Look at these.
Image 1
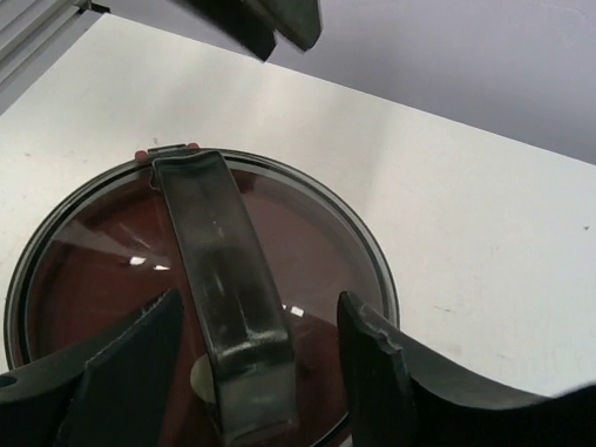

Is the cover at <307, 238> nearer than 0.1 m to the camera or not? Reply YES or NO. NO.
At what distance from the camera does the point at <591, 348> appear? 0.358 m.
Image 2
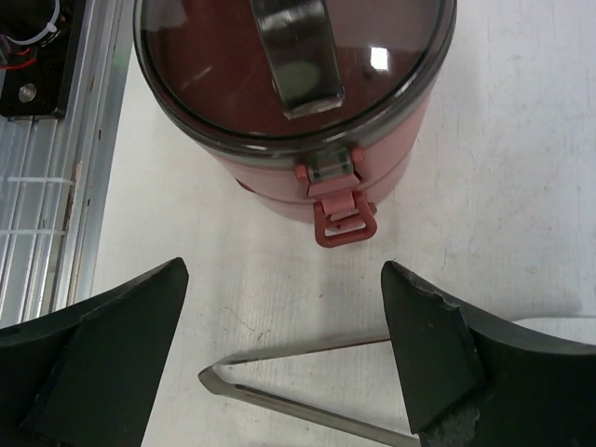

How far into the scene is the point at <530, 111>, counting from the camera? 0.277 m.
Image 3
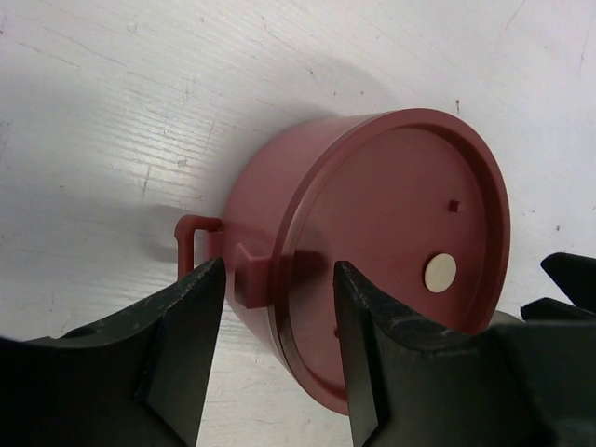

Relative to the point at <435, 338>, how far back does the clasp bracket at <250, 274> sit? 0.065 m.
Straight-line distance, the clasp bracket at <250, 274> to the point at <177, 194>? 0.069 m.
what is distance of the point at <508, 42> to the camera 0.279 m.
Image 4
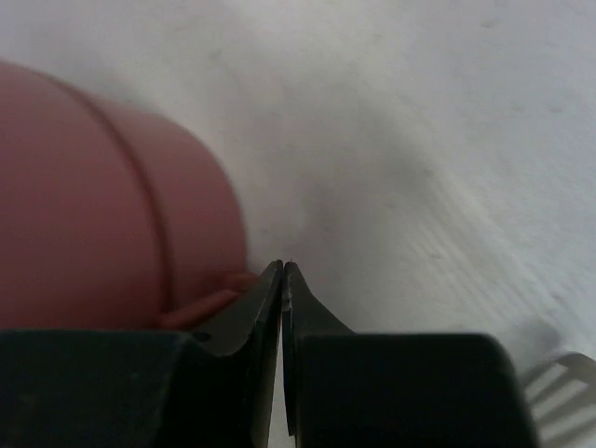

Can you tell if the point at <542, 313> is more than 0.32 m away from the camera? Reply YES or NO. NO.
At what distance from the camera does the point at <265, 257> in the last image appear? 0.174 m.
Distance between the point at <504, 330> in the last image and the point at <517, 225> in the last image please 0.044 m.
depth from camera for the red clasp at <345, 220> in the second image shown 0.234 m.
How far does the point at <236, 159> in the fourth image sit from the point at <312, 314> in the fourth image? 0.103 m.
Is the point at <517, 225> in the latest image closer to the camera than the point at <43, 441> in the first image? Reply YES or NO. NO.
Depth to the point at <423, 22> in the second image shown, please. 0.143 m.
